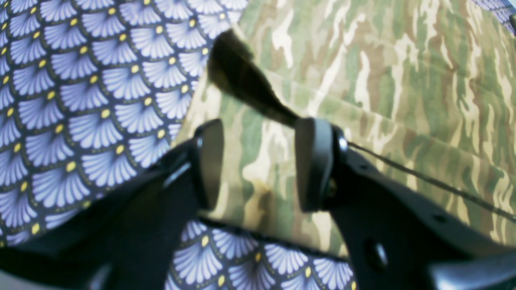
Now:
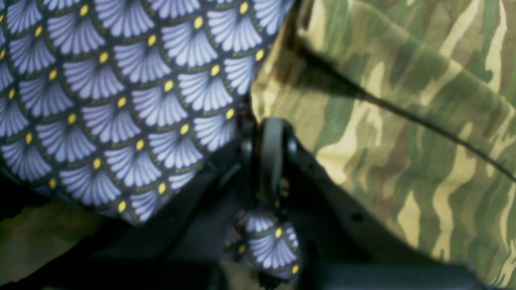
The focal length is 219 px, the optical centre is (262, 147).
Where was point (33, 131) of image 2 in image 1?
out of view
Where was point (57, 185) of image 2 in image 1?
out of view
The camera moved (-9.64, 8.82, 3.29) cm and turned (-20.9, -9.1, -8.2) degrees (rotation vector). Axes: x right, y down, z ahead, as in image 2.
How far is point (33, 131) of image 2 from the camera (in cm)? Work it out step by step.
Same point in image 1: out of view, so can't triangulate
Depth by eye ≈ 12.3 cm
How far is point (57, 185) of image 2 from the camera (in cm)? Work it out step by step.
Same point in image 1: out of view, so can't triangulate
Depth by eye ≈ 12.7 cm
